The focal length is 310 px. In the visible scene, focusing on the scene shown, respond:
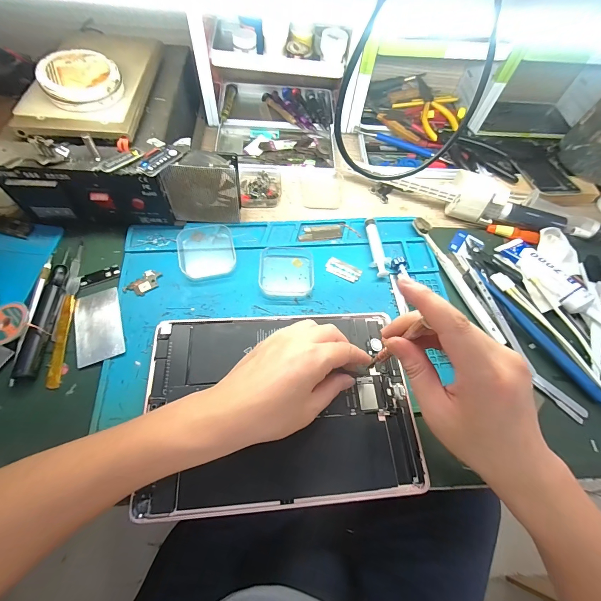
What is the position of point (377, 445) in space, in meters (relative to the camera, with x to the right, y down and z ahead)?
(0.071, 0.134, 0.282)

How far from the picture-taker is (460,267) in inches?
15.45

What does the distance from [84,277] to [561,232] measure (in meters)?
0.59

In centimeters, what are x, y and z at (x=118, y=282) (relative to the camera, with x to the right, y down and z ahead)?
(-20.5, -2.0, 34.6)

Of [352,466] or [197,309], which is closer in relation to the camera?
[352,466]

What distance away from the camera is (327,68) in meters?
0.42

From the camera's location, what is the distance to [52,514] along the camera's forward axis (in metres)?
0.19

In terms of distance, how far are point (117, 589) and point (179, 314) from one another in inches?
40.55

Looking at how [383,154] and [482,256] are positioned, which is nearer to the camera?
[482,256]

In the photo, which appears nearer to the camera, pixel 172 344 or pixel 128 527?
pixel 172 344

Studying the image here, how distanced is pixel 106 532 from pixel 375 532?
85.4 centimetres

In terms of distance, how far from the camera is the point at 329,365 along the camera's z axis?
0.801 feet

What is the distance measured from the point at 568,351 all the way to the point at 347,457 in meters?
0.27

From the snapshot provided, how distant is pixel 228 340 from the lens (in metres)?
0.32

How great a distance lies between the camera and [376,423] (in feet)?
0.95

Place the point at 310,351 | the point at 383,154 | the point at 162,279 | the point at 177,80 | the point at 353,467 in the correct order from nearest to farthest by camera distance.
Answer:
the point at 310,351 → the point at 353,467 → the point at 162,279 → the point at 177,80 → the point at 383,154

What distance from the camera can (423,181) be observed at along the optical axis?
1.374 ft

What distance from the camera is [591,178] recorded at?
1.490 ft

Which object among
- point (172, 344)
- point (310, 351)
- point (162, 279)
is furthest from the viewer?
point (162, 279)

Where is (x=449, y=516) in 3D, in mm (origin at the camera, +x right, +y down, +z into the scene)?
(218, 316, 449)

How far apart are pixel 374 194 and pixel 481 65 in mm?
278

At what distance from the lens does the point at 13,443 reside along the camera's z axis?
26.6 centimetres

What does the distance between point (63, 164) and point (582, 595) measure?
540 millimetres
